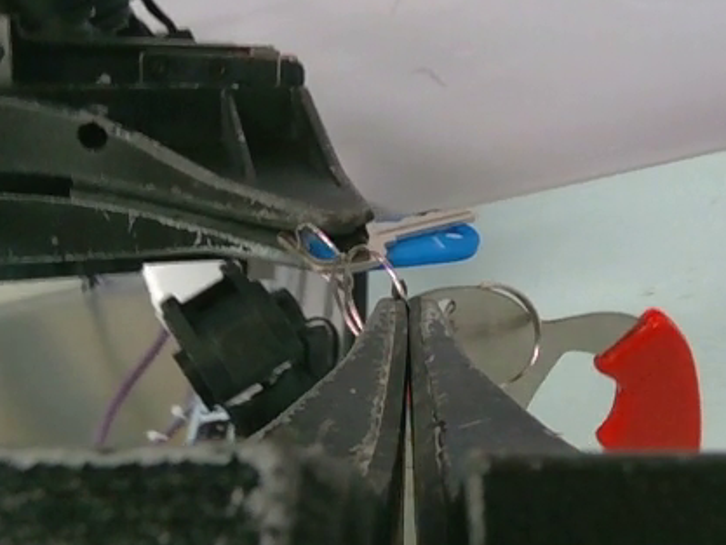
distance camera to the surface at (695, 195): 67 centimetres
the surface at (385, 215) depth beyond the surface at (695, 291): 27 centimetres
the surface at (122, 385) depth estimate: 70 centimetres
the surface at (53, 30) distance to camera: 28 centimetres
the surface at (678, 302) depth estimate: 58 centimetres
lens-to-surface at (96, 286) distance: 85 centimetres
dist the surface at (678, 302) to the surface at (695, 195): 14 centimetres
